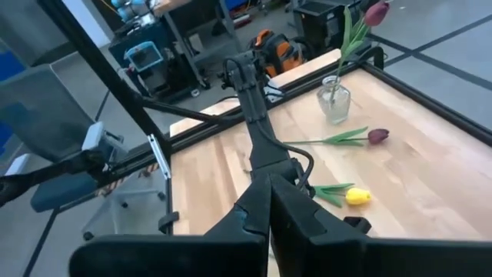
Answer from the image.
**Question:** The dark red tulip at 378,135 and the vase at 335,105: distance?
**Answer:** about 13.4cm

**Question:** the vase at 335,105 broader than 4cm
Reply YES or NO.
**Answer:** YES

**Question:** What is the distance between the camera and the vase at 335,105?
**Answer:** about 66.3cm

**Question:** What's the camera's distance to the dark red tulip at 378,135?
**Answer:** about 59.2cm

